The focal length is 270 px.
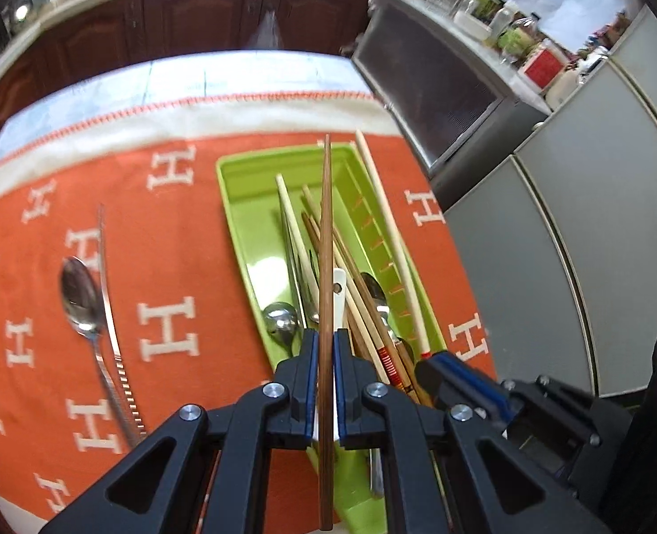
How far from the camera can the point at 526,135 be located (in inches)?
18.44

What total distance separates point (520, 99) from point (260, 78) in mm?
483

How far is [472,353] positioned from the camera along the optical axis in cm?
24.0

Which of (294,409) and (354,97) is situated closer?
(294,409)

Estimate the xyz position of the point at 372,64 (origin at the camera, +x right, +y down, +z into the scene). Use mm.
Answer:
(147, -664, 719)

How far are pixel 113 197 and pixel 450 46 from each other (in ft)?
2.373

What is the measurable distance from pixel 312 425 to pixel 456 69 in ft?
2.373

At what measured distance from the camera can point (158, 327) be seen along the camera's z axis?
17.3 centimetres

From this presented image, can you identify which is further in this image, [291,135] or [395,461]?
[291,135]

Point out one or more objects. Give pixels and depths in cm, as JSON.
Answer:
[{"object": "dark brown wooden chopstick", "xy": [326, 250], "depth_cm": 13.8}, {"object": "lime-green plastic tray", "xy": [241, 214], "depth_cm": 22.1}]

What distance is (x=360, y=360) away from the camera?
0.101 m

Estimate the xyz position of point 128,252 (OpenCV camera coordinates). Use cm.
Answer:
(-16.4, -1.1, 18.3)

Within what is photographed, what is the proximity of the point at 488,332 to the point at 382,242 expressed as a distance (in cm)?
54.0

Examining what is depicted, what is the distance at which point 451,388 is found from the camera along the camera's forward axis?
0.117 m

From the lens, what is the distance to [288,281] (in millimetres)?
214

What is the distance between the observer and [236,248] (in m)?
0.163

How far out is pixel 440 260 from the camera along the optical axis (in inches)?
10.53

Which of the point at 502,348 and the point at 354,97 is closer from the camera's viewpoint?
the point at 354,97
